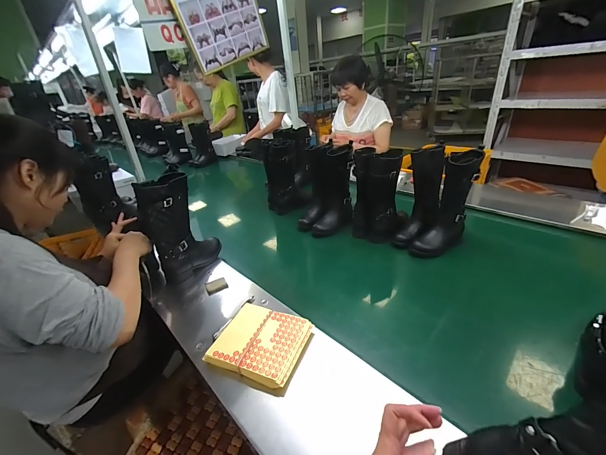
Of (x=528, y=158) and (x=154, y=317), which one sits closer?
(x=154, y=317)

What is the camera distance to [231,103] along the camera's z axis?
266.0cm

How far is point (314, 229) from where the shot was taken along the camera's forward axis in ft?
3.36

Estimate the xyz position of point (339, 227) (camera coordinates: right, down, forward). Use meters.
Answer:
(0.140, -0.001, 1.057)

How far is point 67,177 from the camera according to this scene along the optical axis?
68.0 centimetres

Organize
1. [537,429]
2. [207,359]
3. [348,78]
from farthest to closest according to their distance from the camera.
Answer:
[348,78] → [207,359] → [537,429]

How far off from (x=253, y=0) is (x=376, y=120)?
835 mm

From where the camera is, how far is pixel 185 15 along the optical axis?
111.7 cm

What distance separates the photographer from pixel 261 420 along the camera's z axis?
1.579 feet

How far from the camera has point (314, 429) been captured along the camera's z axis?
1.586ft

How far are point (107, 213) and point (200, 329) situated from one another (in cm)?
71.5

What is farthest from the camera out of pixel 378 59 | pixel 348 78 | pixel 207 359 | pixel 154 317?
pixel 378 59

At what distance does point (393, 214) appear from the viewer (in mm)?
944

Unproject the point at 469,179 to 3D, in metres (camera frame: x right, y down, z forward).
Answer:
(0.474, -0.136, 0.783)

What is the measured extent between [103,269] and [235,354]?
1.472 ft

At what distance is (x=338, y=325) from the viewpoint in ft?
2.12

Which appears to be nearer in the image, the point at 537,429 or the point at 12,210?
the point at 537,429

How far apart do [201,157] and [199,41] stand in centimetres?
112.3

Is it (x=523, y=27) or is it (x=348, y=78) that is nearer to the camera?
(x=348, y=78)

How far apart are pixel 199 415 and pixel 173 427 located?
2.51 inches

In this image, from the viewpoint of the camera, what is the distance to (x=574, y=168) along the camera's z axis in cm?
185.3

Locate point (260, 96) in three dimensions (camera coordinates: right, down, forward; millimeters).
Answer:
(-335, -1026, 2161)

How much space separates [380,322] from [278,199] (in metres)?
0.72
